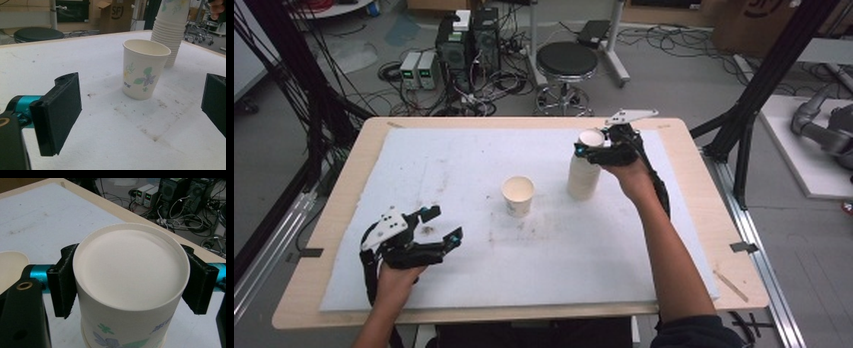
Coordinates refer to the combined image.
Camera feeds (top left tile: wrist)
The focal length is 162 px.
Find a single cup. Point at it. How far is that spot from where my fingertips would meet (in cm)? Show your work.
Where the fingertips would meet: at (140, 91), depth ≈ 11.4 cm
Single cup: at (144, 69), depth ≈ 22.9 cm
Forward = object depth - fingertip depth = 22.9 - 11.4 = 11.5 cm
Right of the fingertips ≈ 1.5 cm
Down from the fingertips ≈ -2.3 cm
Straight-line distance = sqrt(forward^2 + right^2 + down^2) = sqrt(11.5^2 + 1.5^2 + (-2.3)^2) = 11.8 cm
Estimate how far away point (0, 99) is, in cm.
21.7
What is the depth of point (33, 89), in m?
0.245
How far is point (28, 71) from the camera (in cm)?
28.6
